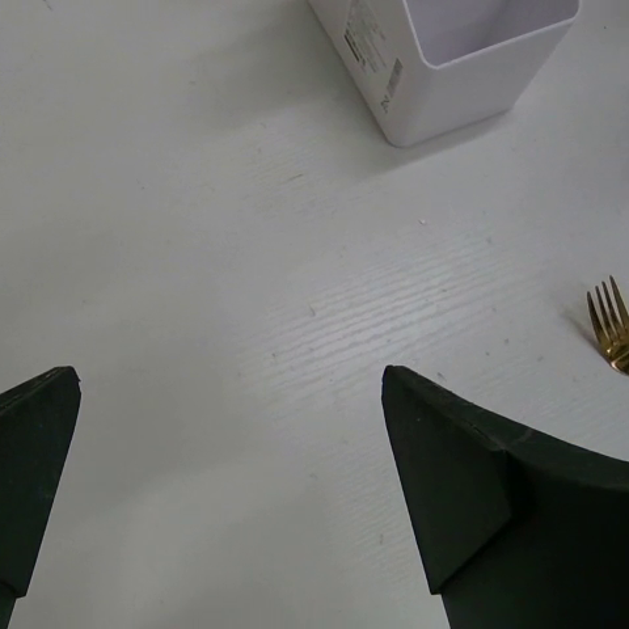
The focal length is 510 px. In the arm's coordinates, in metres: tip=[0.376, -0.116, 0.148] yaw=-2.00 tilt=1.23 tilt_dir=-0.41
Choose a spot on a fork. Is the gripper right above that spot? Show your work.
Fork: at (623, 346)
Spot straight below the gripper: (245, 434)
Error right in the picture ≈ 0.210 m
Error up in the picture ≈ 0.046 m
Picture right, in the arm's axes = (cos(yaw), sin(yaw)) = (cos(-2.00), sin(-2.00)) = (-0.416, -0.909)
Picture up, in the arm's axes = (-sin(yaw), cos(yaw)) = (0.909, -0.416)
Move = error right * picture right + error up * picture up = 0.210 * (-0.416, -0.909) + 0.046 * (0.909, -0.416) = (-0.046, -0.210) m
Goal = tip + move = (0.376, -0.116) + (-0.046, -0.210) = (0.330, -0.326) m
Length of the move = sqrt((-0.046)^2 + (-0.210)^2) = 0.215 m
Lined up (within 0.02 m)? 0.215 >= 0.02, so no
